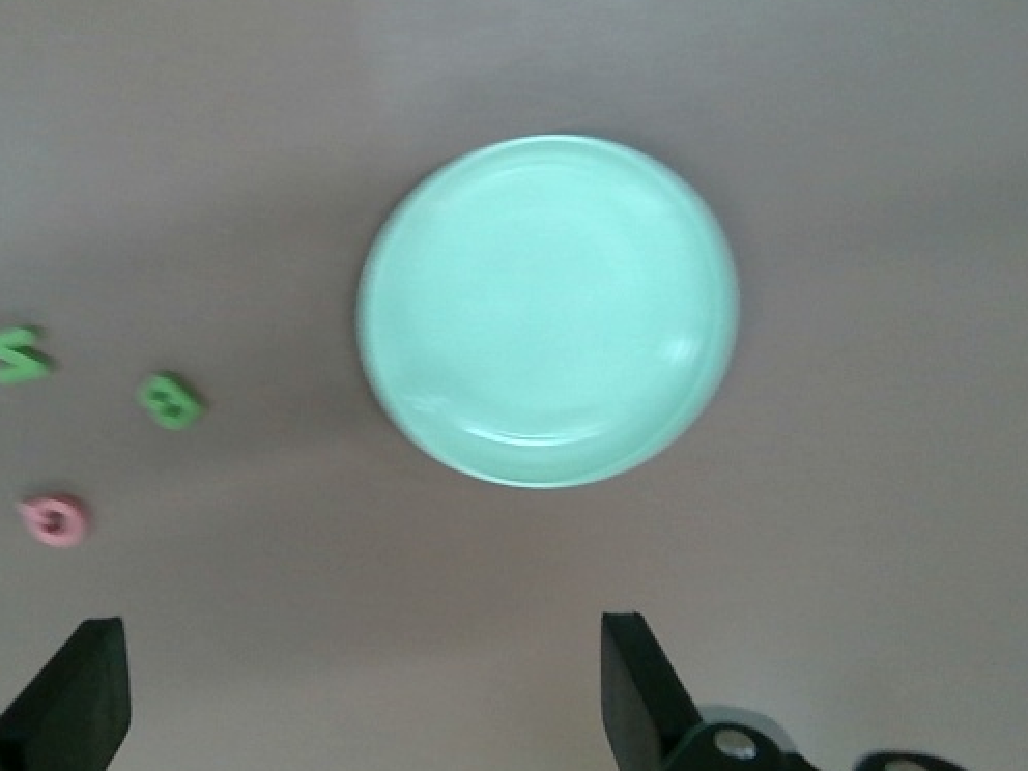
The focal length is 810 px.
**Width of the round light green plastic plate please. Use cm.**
20.2 cm.

